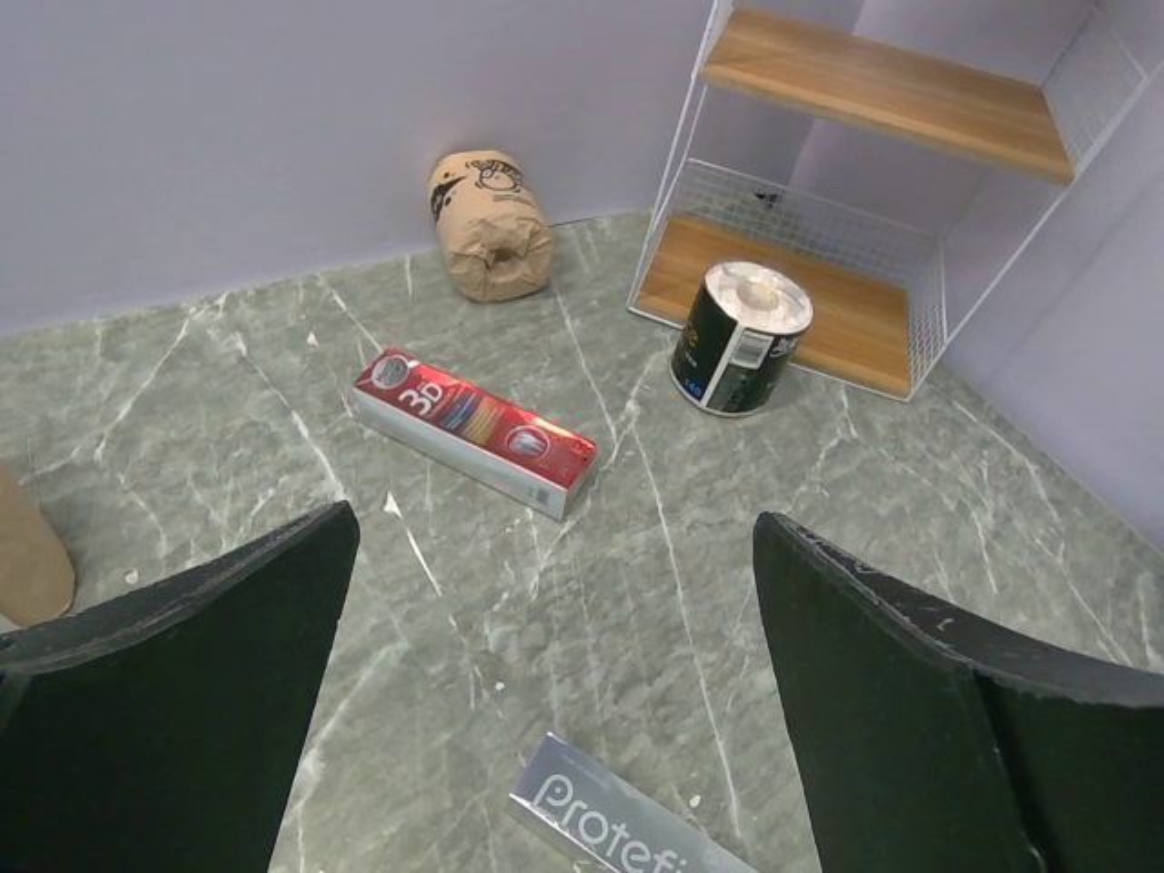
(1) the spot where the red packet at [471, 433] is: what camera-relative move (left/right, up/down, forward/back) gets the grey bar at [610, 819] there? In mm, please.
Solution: Left 100 mm / up 215 mm / forward 159 mm
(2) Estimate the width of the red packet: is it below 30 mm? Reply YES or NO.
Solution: NO
